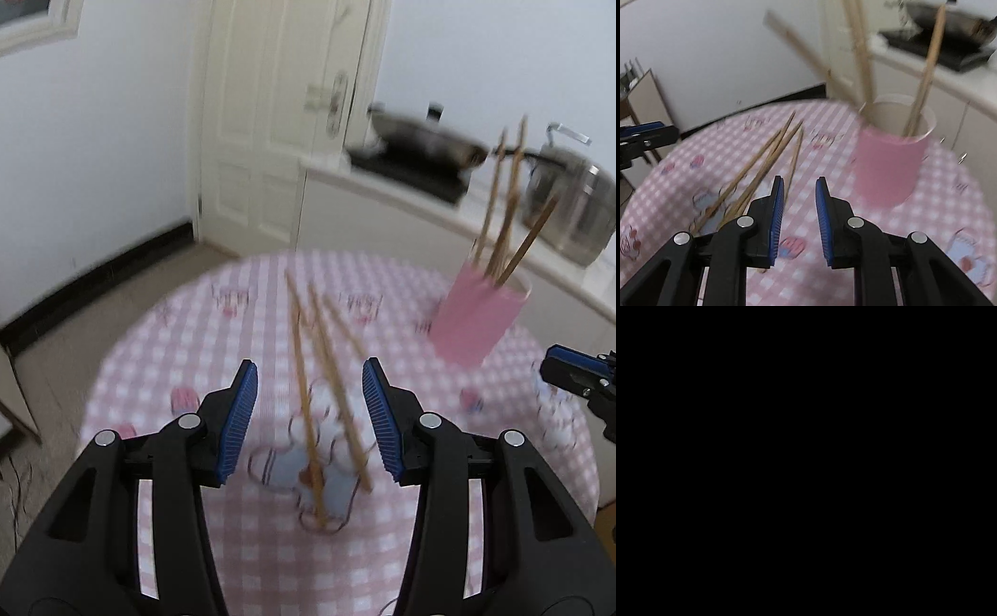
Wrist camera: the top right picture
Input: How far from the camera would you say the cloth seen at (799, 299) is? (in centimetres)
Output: about 17.0 cm
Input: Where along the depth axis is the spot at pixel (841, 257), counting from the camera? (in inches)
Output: about 2.8 in
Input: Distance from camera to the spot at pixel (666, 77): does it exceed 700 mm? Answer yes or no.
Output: yes
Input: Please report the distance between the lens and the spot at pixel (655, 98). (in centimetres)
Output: about 108.1 cm
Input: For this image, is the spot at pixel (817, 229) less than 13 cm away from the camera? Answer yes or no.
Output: no
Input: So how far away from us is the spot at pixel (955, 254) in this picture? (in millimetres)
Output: about 173 mm
